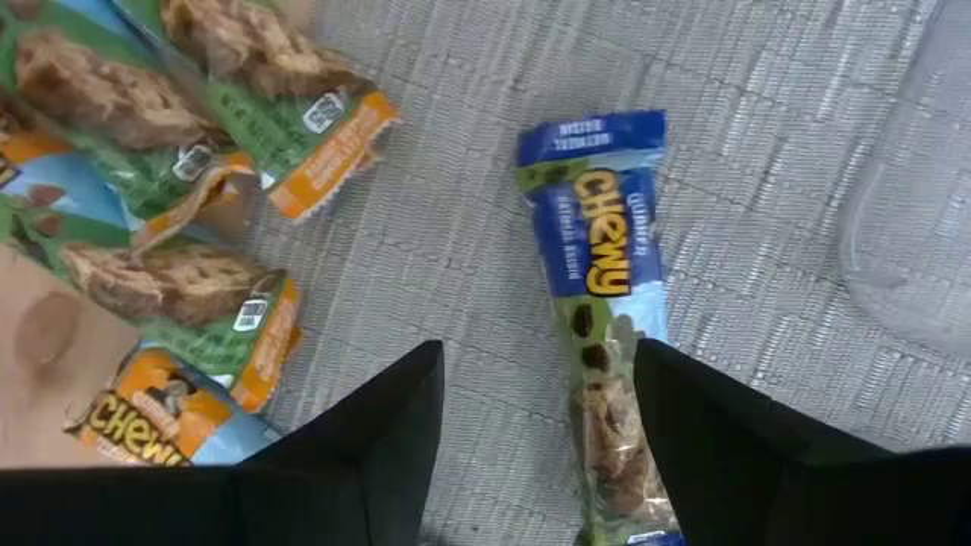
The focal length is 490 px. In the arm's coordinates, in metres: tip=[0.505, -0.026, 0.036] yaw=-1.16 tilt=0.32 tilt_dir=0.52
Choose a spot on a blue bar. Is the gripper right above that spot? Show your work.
Blue bar: at (598, 328)
Going straight down, the gripper lands at: (533, 329)
Gap right in the picture ≈ 0.017 m
Gap up in the picture ≈ 0.002 m
Picture right, in the arm's axes = (cos(yaw), sin(yaw)) = (cos(-1.16), sin(-1.16)) = (0.399, -0.917)
Picture up, in the arm's axes = (-sin(yaw), cos(yaw)) = (0.917, 0.399)
Move = gap right × picture right + gap up × picture up = 0.017 × (0.399, -0.917) + 0.002 × (0.917, 0.399) = (0.009, -0.015) m
New position = tip + move = (0.505, -0.026) + (0.009, -0.015) = (0.514, -0.041) m
Distance to move = √(0.009² + (-0.015)²) = 0.017 m
Lined up (within 0.02 m)? 0.017 < 0.02, so yes
